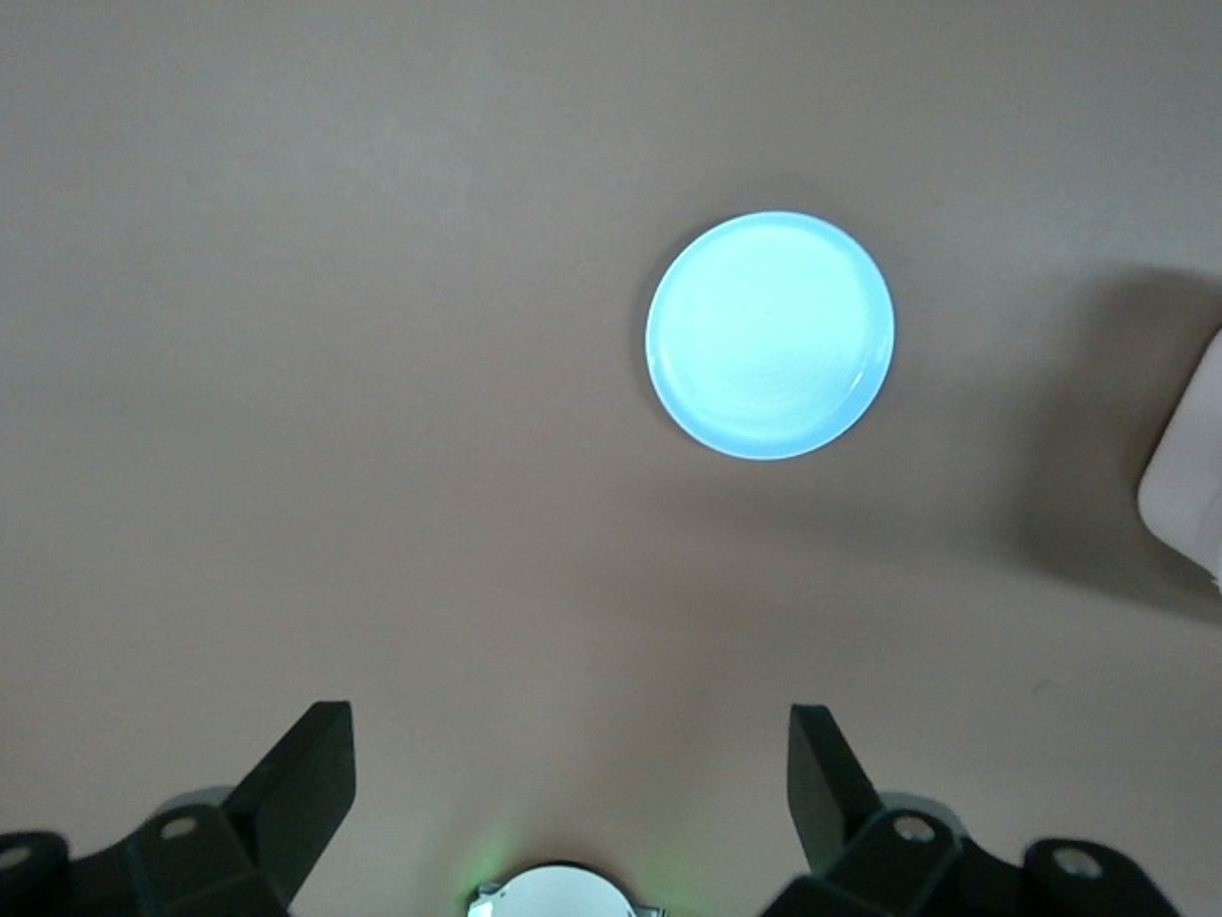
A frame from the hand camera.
What's the actual width across the light blue plate at (770, 333)? 0.186 m
So how far away from us is the light blue plate at (770, 333) in this picture? 0.570 m
